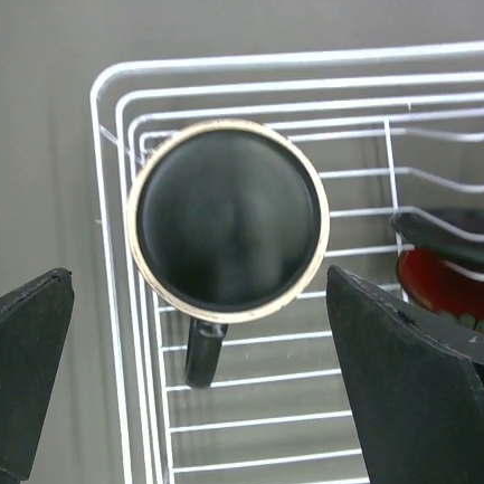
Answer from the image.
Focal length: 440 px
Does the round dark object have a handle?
Yes, it does.
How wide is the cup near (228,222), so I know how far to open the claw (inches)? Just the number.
4.0
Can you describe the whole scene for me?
A white wire rack sits on a plain grey surface, holding a dark mug with a pale rim. Part of a red and black object is visible at the right, and two black gripper fingers reach in from the sides.
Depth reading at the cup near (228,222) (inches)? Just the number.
8.6
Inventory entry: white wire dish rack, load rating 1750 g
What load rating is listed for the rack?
The rack's listed load rating is 1750 g.
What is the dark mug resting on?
The dark mug is resting on a white wire rack.
